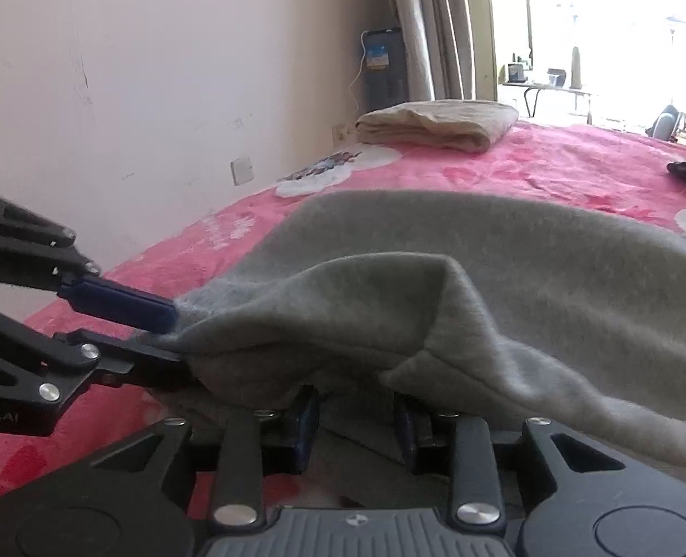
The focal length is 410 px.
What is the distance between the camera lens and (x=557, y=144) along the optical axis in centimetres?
58.3

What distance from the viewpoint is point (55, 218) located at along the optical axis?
87.0 centimetres

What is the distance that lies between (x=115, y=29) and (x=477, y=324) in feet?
3.913

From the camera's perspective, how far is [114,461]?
68 millimetres

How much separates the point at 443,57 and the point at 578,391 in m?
1.735

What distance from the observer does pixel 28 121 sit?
739 millimetres

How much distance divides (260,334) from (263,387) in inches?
0.89

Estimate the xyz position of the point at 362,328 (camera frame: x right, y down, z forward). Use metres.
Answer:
(0.006, 0.016, 0.129)

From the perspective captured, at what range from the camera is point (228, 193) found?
130.0cm

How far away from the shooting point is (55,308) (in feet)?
1.124

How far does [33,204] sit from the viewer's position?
81.2 cm

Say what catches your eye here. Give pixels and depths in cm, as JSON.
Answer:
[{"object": "grey sweatshirt-like garment", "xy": [555, 293], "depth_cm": 21.3}, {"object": "folded beige cloth", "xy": [438, 123], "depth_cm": 57.5}]

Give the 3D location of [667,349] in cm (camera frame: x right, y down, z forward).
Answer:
(16.1, 3.3, 15.7)

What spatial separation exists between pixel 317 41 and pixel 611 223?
4.879 feet

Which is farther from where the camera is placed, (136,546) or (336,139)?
(336,139)

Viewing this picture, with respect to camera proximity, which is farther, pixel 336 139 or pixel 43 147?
pixel 336 139

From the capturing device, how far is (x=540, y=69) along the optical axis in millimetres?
1822

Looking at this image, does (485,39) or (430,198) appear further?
(485,39)
